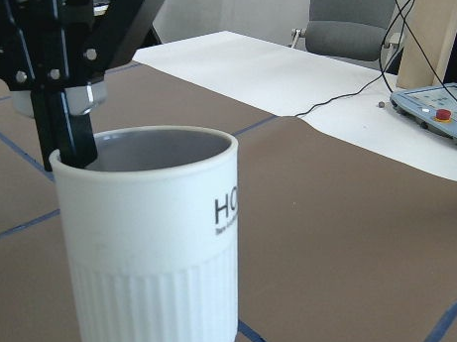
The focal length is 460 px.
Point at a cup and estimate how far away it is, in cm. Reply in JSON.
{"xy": [149, 212], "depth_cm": 20.0}
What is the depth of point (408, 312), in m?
0.432
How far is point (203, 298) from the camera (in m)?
0.221
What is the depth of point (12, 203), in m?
0.577
